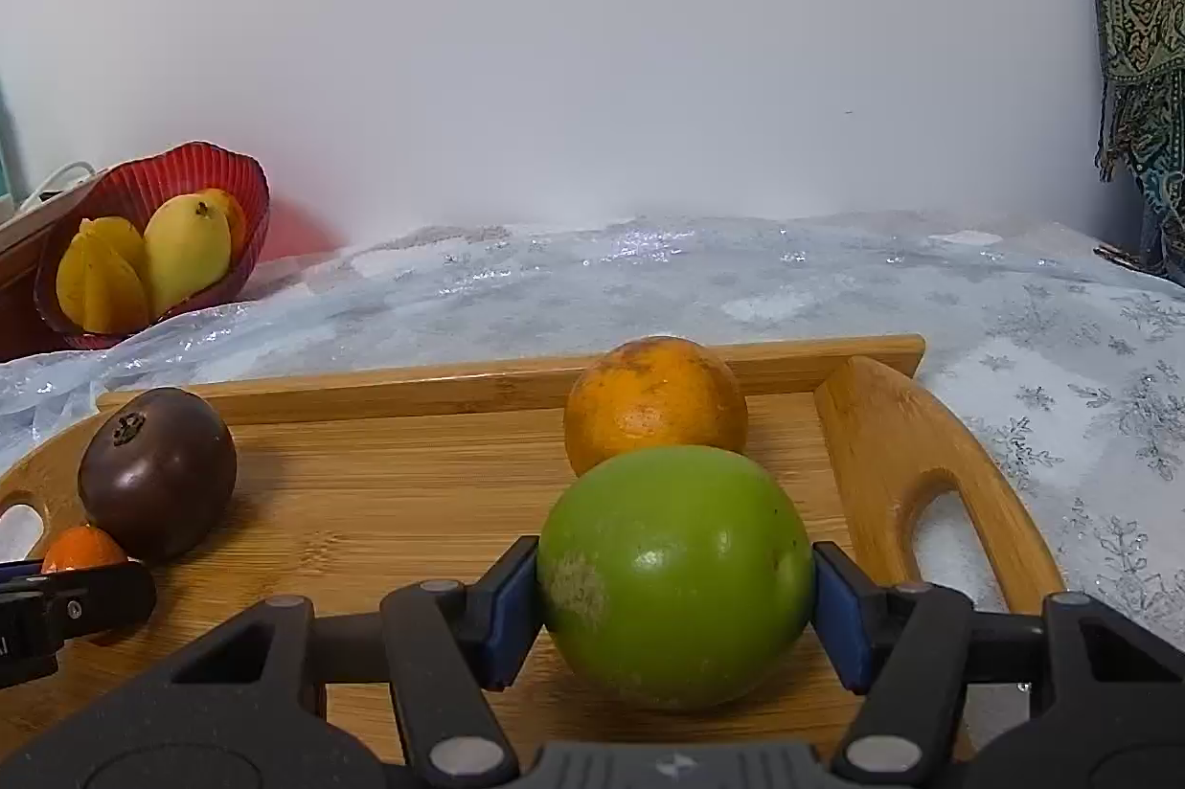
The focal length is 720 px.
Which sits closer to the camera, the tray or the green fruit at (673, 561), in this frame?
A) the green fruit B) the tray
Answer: A
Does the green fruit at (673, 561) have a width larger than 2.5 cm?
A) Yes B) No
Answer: A
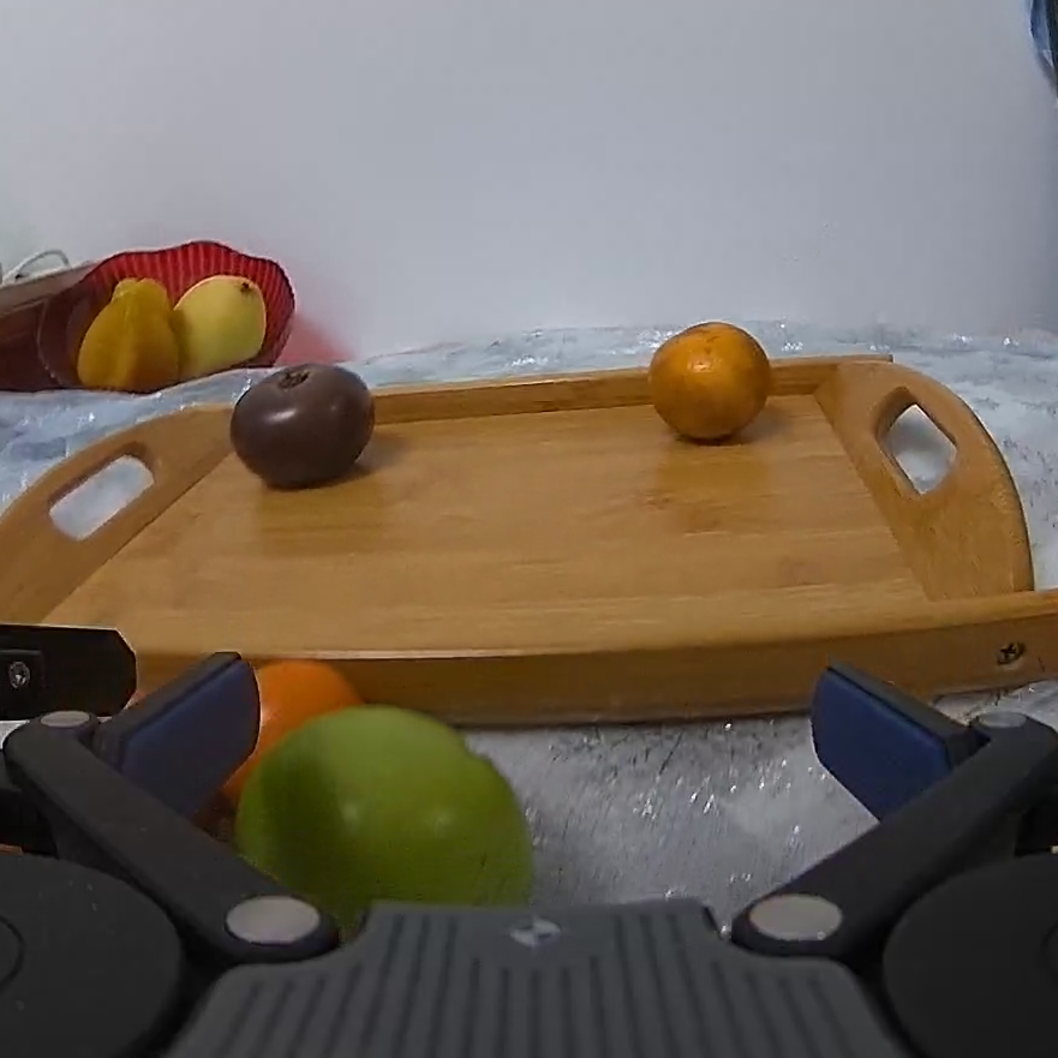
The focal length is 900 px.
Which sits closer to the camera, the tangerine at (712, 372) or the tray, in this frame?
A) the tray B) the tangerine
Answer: A
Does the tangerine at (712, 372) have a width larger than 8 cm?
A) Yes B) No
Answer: B
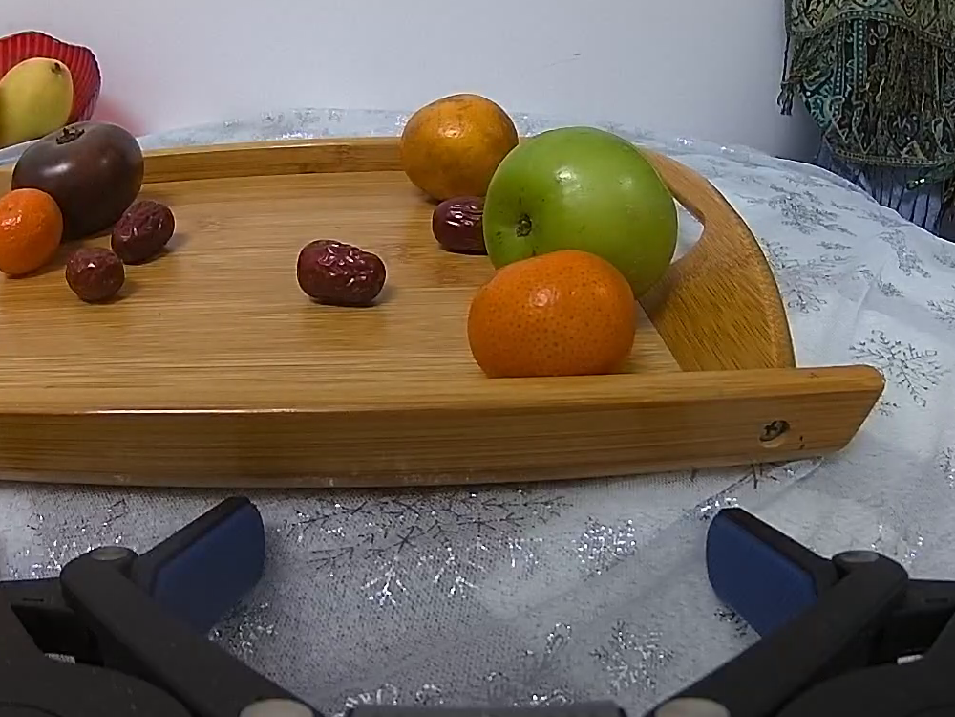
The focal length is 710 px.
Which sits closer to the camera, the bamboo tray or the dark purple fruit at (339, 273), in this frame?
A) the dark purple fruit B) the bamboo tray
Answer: B
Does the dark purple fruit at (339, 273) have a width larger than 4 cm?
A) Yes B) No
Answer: B
